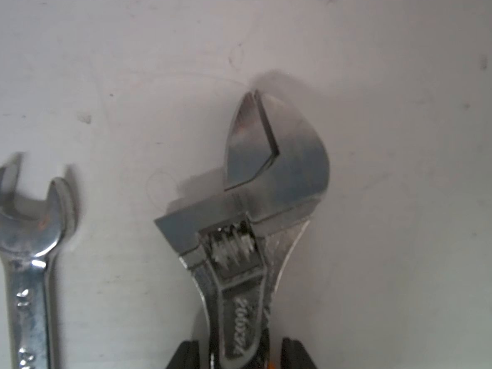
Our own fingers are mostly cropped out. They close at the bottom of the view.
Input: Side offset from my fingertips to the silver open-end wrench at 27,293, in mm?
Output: Left 68 mm.
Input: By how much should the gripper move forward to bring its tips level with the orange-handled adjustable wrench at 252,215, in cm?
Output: ~0.6 cm.
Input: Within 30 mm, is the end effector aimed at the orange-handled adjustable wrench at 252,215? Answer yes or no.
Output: No.
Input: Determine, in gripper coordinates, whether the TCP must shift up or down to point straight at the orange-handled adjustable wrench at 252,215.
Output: Up.
